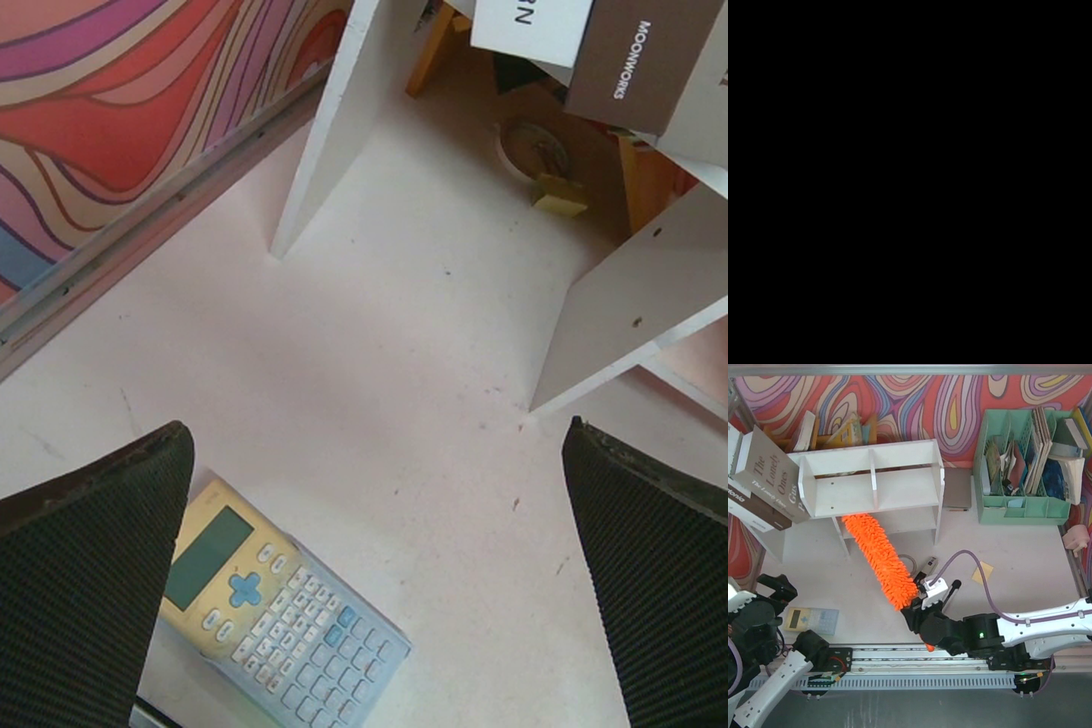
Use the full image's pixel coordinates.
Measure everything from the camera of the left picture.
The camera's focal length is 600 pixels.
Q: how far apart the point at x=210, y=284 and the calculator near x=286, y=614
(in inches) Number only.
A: 9.1
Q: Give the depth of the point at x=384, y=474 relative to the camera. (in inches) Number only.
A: 16.5
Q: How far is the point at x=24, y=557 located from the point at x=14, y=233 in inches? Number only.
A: 14.7
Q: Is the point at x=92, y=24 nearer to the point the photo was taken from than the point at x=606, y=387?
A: yep
